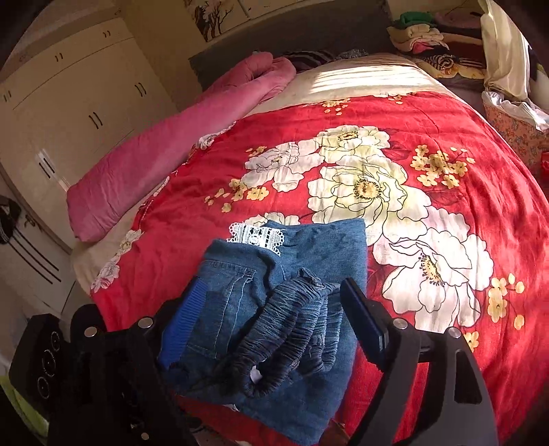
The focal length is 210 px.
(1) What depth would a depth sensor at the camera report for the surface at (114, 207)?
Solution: It's 0.616 m away.
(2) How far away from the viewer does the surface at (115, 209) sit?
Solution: It's 0.622 m away.
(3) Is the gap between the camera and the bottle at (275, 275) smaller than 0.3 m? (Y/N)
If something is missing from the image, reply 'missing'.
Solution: missing
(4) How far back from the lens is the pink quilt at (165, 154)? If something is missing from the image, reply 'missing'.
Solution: 0.662 m from the camera.
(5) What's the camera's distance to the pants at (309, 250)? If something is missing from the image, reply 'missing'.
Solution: Roughly 0.215 m from the viewpoint.
